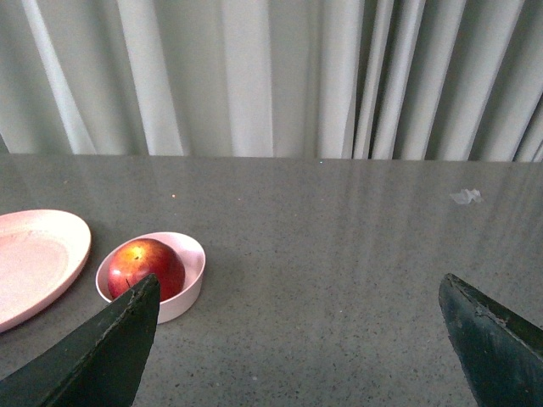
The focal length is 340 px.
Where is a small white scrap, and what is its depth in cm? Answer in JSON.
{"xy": [467, 195], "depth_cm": 60.3}
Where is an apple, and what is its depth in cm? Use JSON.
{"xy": [140, 258], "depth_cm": 35.5}
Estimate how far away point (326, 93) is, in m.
0.655
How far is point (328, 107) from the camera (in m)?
0.667
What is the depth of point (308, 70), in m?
0.643
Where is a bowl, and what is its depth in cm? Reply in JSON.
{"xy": [191, 253], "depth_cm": 42.9}
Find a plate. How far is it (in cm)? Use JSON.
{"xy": [44, 242], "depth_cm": 48.8}
